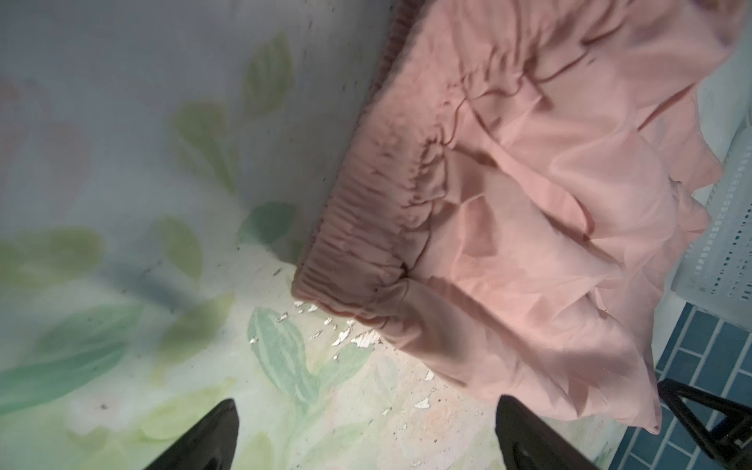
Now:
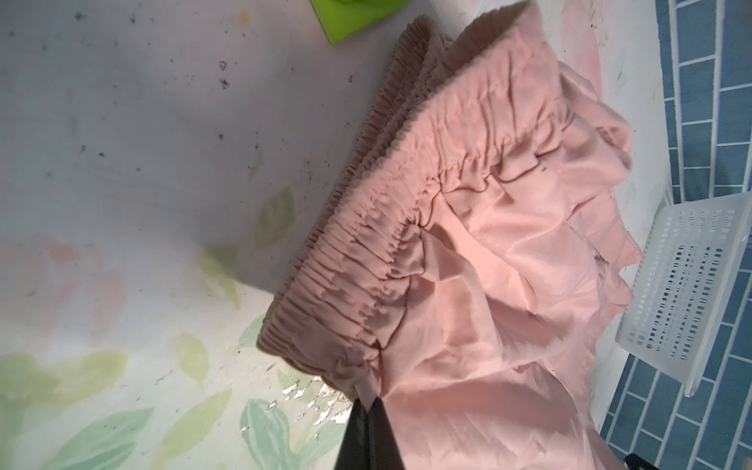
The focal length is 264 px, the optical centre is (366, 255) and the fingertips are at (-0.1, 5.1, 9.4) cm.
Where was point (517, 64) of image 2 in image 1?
out of view
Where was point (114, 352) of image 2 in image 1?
[85, 231]
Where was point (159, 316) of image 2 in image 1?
[138, 194]
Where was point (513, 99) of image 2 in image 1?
out of view
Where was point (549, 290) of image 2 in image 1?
[607, 215]
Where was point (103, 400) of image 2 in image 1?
[81, 288]
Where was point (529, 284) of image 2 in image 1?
[583, 208]
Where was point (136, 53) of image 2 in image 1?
out of view
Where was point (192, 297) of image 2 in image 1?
[174, 174]
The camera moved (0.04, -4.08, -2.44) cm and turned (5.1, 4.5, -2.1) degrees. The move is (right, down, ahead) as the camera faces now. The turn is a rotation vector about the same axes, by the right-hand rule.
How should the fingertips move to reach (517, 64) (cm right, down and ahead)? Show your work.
In image 1: out of view, so can't triangulate
Estimated depth ≈ 10.6 cm
Right of the camera ≈ 6.1 cm
Down from the camera ≈ -7.2 cm
Offset = (right, down, depth) - fingertips = (6.1, -7.2, 10.6) - (-0.1, 5.1, 9.4) = (6.2, -12.3, 1.2) cm
If I closed now, would that point be between the fingertips? no
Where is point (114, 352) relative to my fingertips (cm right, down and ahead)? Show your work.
In image 1: (85, 231)
Lens distortion: small
Corrected for the turn = (85, 231) rotated by (-5.1, -4.5, 2.1) degrees = (39, 242)
Parallax in y = 242 - 352 = -110 px
Pixels from centre = 242 - 255 = -13 px
Depth = (focal length × move down - pixels from centre × move ahead) / parallax = (264 × (-4.08) - (-13) × (-2.44)) / (-110) = (-1077.12 - 31.72) / (-110) = -1108.84 / (-110) = 10.1 cm
Right of the camera ≈ -9.7 cm
Down from the camera ≈ 3.4 cm
Offset = (right, down, depth) - fingertips = (-9.7, 3.4, 10.1) - (-0.1, 5.1, 9.4) = (-9.6, -1.7, 0.7) cm
If I closed now, would that point be between the fingertips? no
